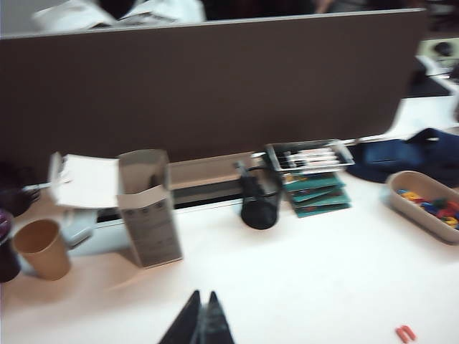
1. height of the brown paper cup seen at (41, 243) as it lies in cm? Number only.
9.3
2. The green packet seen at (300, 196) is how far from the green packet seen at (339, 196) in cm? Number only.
9.3
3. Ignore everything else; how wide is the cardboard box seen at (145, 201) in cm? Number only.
7.9
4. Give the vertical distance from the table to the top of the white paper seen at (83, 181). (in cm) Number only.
19.5
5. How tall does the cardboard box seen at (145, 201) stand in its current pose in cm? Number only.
19.1
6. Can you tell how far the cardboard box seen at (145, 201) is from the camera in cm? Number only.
50.3
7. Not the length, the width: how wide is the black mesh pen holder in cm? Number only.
7.9
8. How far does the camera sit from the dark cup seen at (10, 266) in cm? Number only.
57.4
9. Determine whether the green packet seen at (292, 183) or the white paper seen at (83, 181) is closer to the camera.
white paper
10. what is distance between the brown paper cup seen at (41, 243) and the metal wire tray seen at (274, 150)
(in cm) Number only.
50.6
